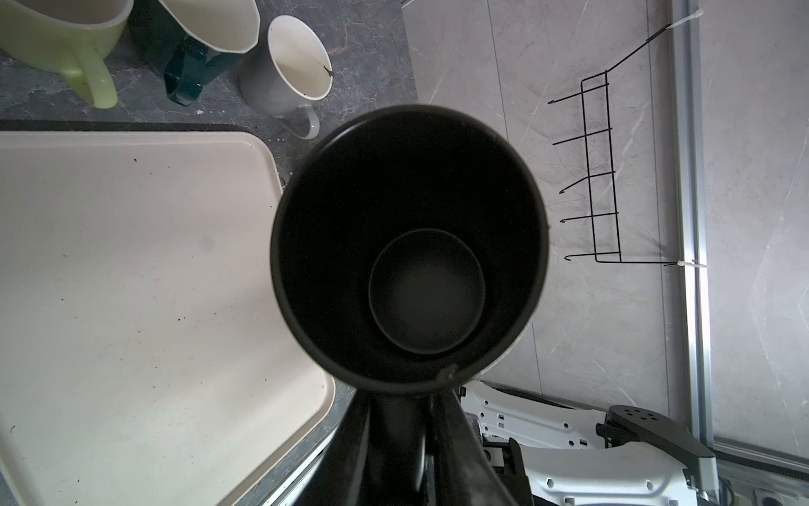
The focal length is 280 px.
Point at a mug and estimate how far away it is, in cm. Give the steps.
Position in the image: (282, 93)
Edge pixels: (269, 114), (317, 37)
Size in pixels = √((317 − 269)² + (114 − 37)²) = 91 px
Actual size ≈ 10.3 cm
Distance = focal length × actual size / size in pixels = 280 × 10.3 / 91 = 31.7 cm
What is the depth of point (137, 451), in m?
0.264
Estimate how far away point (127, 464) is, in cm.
25.8
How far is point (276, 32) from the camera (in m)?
0.302
